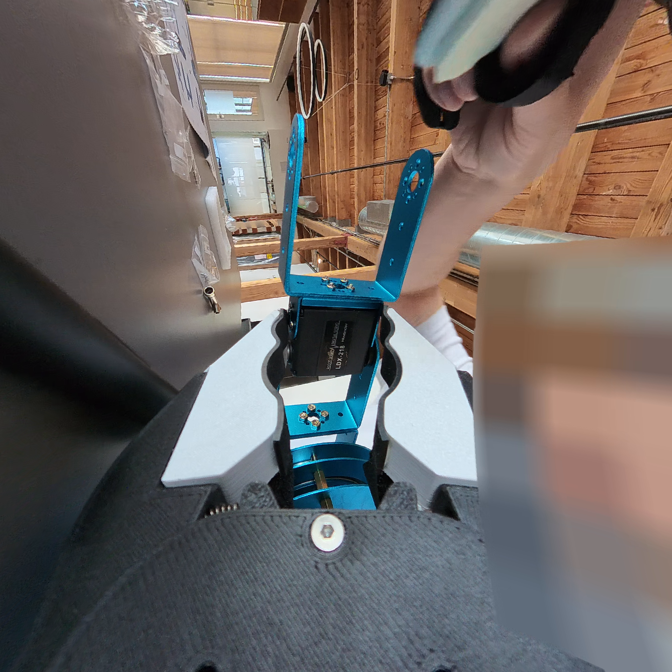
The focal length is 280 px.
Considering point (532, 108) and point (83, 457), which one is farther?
point (532, 108)

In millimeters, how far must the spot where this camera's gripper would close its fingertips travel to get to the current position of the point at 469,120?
128

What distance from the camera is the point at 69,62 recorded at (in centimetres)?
10.6

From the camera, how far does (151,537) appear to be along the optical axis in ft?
0.174

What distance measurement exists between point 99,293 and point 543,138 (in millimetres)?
213

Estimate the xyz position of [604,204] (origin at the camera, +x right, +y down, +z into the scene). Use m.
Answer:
(1.796, -0.877, 1.882)

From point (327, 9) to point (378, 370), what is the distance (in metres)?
7.146

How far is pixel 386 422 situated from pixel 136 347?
0.109 metres

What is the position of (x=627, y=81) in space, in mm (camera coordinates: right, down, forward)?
(1752, -1531, 1696)

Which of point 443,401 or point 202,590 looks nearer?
point 202,590

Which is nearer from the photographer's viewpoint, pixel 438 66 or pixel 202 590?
pixel 202 590

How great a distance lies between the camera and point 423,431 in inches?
2.85

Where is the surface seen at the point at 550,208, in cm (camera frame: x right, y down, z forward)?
(153.3, -90.9, 201.3)

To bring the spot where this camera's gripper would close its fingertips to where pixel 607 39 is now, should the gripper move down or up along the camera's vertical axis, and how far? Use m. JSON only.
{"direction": "up", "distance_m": 0.099}

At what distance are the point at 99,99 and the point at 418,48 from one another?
0.453 ft

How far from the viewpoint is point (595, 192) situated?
6.321 feet

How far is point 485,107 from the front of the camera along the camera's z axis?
0.488 ft

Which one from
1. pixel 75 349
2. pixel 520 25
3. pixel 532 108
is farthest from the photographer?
pixel 532 108

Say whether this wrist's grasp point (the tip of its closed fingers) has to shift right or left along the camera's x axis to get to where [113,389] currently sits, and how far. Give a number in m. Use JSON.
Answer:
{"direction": "left", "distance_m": 0.068}

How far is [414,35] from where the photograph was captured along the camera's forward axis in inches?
130.69

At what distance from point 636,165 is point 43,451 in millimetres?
2718

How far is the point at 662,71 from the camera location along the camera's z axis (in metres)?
1.549

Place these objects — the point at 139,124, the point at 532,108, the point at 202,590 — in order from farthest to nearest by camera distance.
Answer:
the point at 139,124 > the point at 532,108 > the point at 202,590

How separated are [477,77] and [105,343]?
0.516 ft

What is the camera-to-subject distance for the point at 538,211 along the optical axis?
200.6 centimetres

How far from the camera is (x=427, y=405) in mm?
80

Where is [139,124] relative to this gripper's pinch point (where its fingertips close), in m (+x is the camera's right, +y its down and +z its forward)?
(-0.122, -0.117, 0.022)
